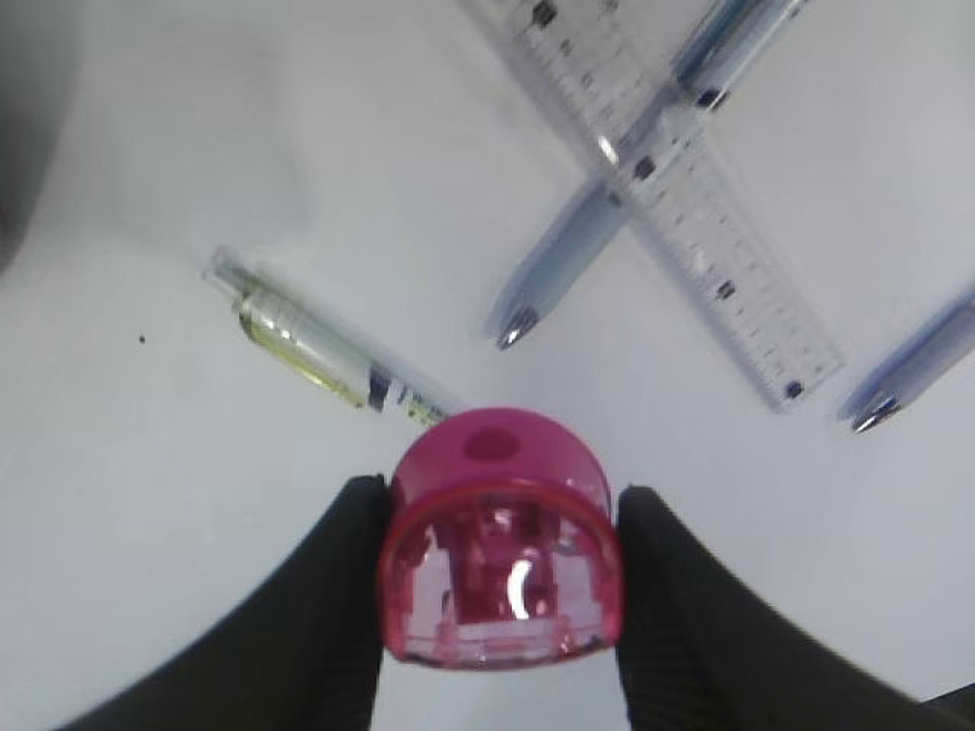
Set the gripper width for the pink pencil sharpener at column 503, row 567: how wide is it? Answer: Roughly 3.2 cm.
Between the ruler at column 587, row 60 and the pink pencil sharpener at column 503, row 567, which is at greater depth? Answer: The ruler.
